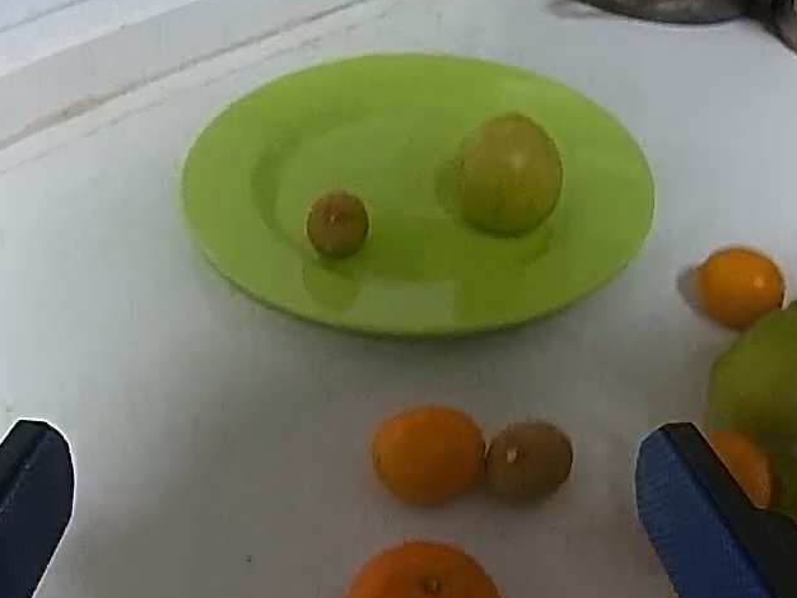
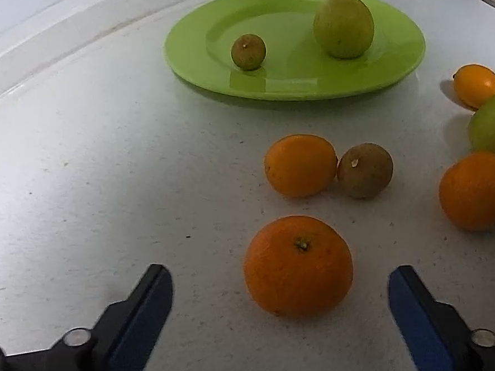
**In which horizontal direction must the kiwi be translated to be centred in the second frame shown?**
left

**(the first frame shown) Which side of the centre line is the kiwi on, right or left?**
right

